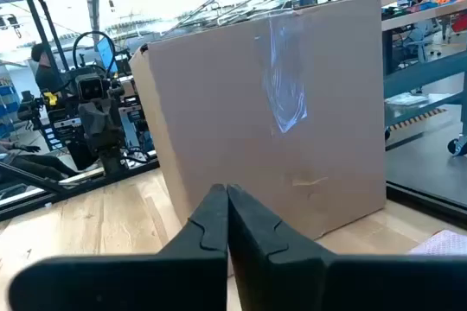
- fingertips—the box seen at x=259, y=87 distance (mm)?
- 187 mm from the fingertips.
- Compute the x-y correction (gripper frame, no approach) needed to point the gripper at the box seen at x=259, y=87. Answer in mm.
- Go 45 mm right and 23 mm up.
